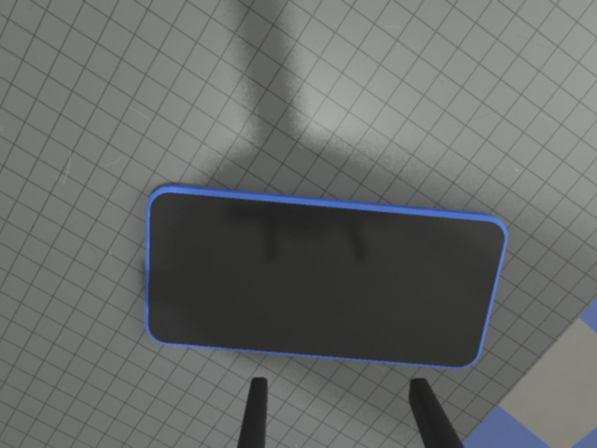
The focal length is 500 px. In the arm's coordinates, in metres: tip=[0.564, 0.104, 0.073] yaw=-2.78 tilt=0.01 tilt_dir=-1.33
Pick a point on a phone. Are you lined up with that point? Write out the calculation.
Phone: pixel (319, 276)
Spot straight below the gripper: (324, 303)
Offset right in the picture ≈ -0.003 m
Offset up in the picture ≈ 0.013 m
Picture right, in the arm's axes = (cos(yaw), sin(yaw)) = (cos(-2.78), sin(-2.78)) = (-0.935, -0.354)
Picture up, in the arm's axes = (-sin(yaw), cos(yaw)) = (0.354, -0.935)
Move = offset right × picture right + offset up × picture up = -0.003 × (-0.935, -0.354) + 0.013 × (0.354, -0.935) = (0.007, -0.011) m
New position = tip + move = (0.564, 0.104) + (0.007, -0.011) = (0.571, 0.093) m
Distance to move = √(0.007² + (-0.011)²) = 0.013 m
Lined up (within 0.02 m)? 0.013 < 0.02, so yes
